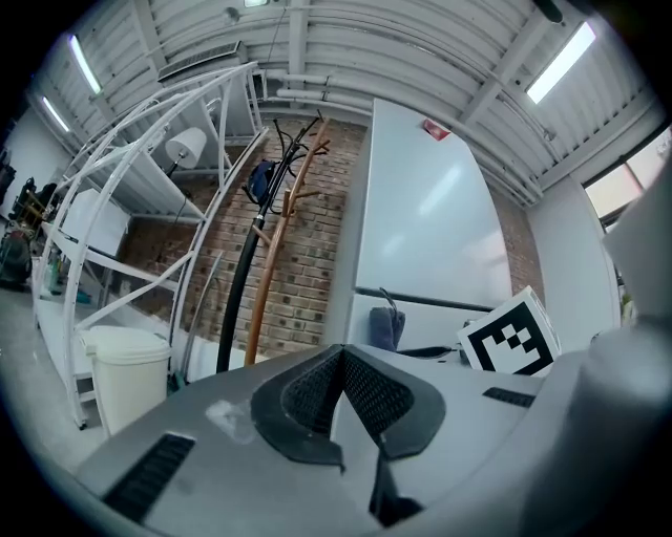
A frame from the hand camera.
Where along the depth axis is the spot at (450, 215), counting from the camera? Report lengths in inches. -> Maybe 13.7 in.
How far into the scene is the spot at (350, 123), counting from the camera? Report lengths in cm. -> 136.6 cm.
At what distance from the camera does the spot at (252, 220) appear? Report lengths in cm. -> Roughly 91.0 cm from the viewpoint.
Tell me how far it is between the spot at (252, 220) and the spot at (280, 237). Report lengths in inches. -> approx 22.9 in
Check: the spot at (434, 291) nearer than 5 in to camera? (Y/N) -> N
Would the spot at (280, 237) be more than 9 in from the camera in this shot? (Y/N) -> Y
